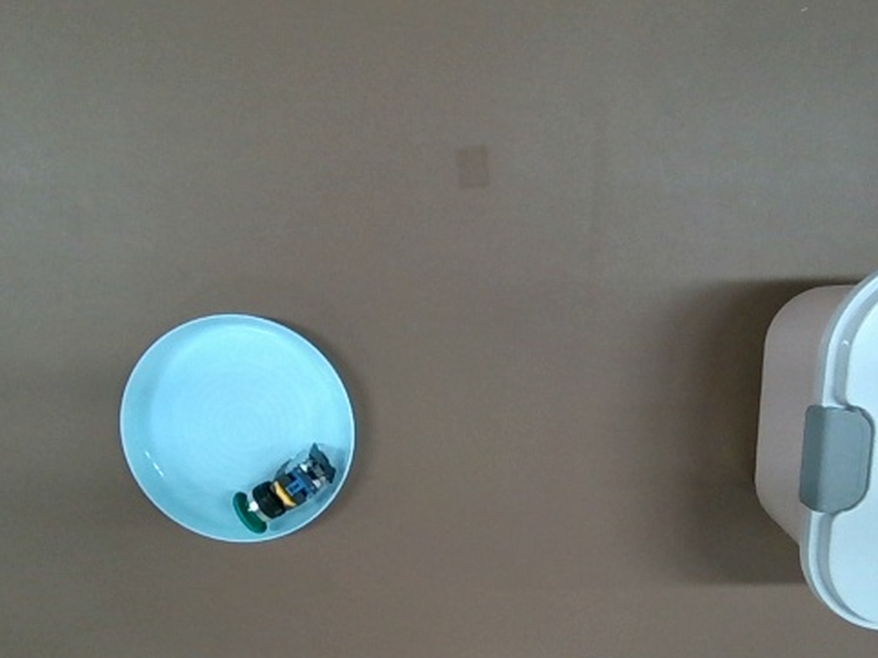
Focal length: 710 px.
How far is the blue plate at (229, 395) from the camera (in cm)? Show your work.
Actual size ≈ 18.2 cm
Opposite edges: (120, 428), (353, 428)
Size in pixels = 353 - 120 = 233 px
Distance from the camera = focal length * actual size / size in pixels = 710 * 18.2 / 233 = 55.5 cm
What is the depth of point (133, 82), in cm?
51.3
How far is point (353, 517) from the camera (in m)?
0.58
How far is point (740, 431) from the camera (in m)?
0.57
